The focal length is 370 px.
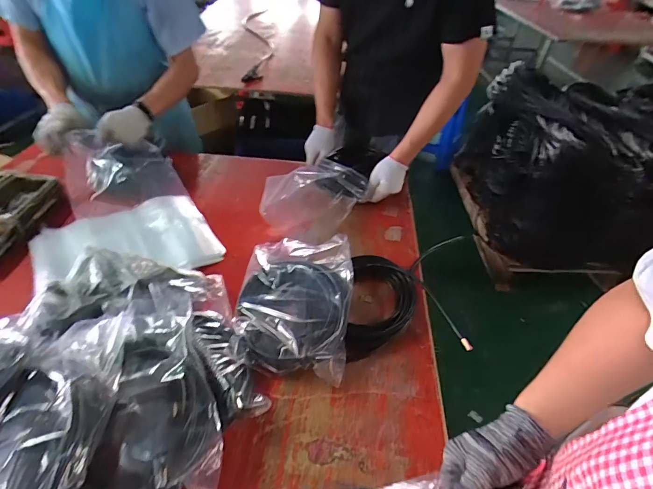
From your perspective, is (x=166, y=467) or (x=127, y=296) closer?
(x=166, y=467)

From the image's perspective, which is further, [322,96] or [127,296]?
[322,96]

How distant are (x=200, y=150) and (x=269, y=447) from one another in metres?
1.007

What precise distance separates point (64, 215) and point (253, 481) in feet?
2.716

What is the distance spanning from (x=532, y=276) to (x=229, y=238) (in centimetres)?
132.6

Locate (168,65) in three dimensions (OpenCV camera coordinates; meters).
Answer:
(-0.458, -0.520, 1.077)

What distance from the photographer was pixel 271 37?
221.4 centimetres

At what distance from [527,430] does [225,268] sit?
664 millimetres

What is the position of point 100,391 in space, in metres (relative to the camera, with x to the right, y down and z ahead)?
(-0.304, 0.198, 0.502)

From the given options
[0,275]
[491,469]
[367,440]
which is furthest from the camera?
[0,275]

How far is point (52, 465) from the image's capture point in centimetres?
42.0

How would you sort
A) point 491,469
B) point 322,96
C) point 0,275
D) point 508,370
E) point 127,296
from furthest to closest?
point 508,370 > point 322,96 > point 0,275 > point 127,296 > point 491,469

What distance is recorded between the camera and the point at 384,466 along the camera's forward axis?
1.864 feet

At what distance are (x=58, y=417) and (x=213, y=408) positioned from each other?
190 mm

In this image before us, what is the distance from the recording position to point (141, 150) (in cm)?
101.3

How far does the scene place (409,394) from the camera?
0.649 metres

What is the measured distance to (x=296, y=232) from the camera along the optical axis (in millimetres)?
957

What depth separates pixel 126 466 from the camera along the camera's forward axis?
1.594ft

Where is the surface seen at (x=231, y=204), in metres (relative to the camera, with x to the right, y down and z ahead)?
(-0.246, -0.103, 0.962)

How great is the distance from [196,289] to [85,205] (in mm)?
442

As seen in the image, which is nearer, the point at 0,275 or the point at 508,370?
the point at 0,275

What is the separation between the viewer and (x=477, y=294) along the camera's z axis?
62.80 inches

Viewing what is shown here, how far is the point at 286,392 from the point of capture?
645 mm
